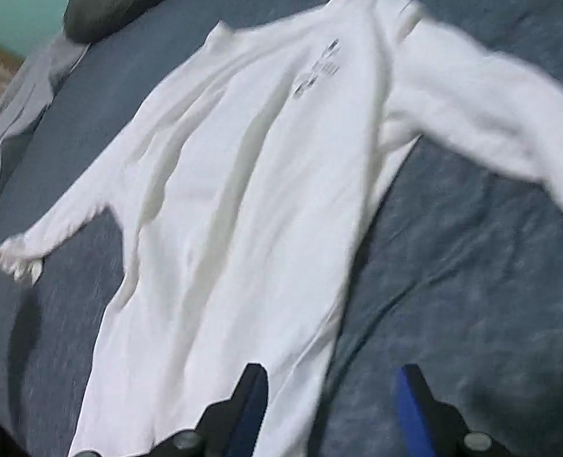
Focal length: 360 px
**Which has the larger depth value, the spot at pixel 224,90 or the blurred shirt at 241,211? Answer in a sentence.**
Out of the spot at pixel 224,90 and the blurred shirt at 241,211, the one further from the camera is the spot at pixel 224,90.

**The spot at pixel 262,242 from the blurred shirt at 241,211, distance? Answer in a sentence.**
The real-world distance between the spot at pixel 262,242 and the blurred shirt at 241,211 is approximately 4.0 cm.

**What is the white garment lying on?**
It is lying on a dark blue-grey fabric surface.

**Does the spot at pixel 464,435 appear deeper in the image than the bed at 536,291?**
Nope

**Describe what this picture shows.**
A white long-sleeved garment is spread out, a bit wrinkled, on a dark blue-grey fabric surface, with the dark tips of a gripper showing at the bottom edge.

